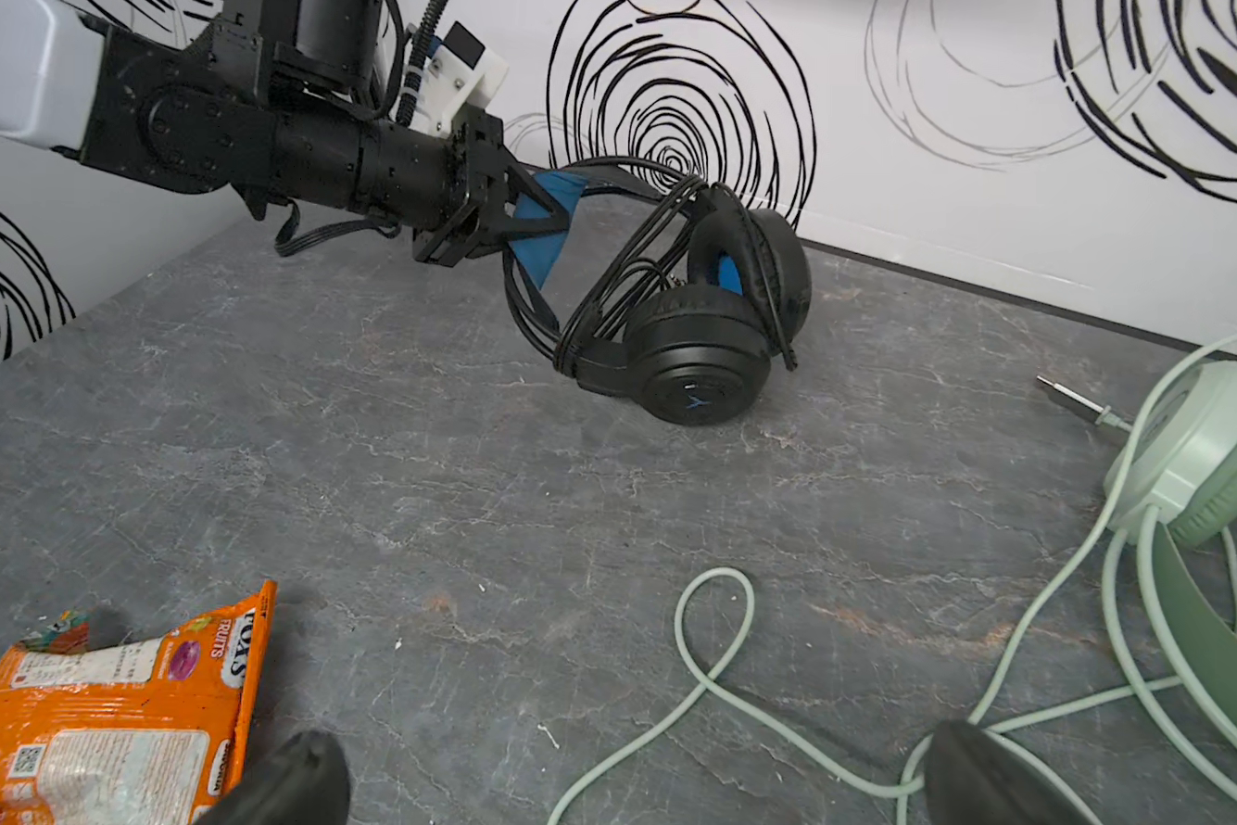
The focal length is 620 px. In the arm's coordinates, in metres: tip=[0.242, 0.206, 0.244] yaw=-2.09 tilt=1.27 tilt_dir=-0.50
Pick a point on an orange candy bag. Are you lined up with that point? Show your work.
Orange candy bag: pixel (71, 752)
Spot straight below the gripper: below the image
Offset right in the image: about -0.256 m
Offset up in the image: about 0.065 m
Image right, in the arm's axes = (cos(yaw), sin(yaw)) = (cos(-2.09), sin(-2.09)) = (-0.496, -0.868)
Image up, in the arm's axes = (-sin(yaw), cos(yaw)) = (0.868, -0.496)
Move = offset right * image right + offset up * image up = -0.256 * (-0.496, -0.868) + 0.065 * (0.868, -0.496) = (0.183, 0.190) m
Goal = tip + move = (0.242, 0.206) + (0.183, 0.190) = (0.425, 0.396) m
Length of the move = sqrt(0.183^2 + 0.190^2) = 0.264 m
Lined up (within 0.02 m)? 0.264 >= 0.02, so no
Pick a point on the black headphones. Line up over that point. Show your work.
Black headphones: pixel (687, 327)
Spot straight below the gripper: below the image
Offset right in the image: about 0.031 m
Offset up in the image: about 0.283 m
Image right, in the arm's axes = (cos(yaw), sin(yaw)) = (cos(-2.09), sin(-2.09)) = (-0.496, -0.868)
Image up, in the arm's axes = (-sin(yaw), cos(yaw)) = (0.868, -0.496)
Move = offset right * image right + offset up * image up = 0.031 * (-0.496, -0.868) + 0.283 * (0.868, -0.496) = (0.230, -0.167) m
Goal = tip + move = (0.242, 0.206) + (0.230, -0.167) = (0.472, 0.039) m
Length of the move = sqrt(0.230^2 + (-0.167)^2) = 0.284 m
Lined up already (within 0.02 m)? 0.284 >= 0.02, so no
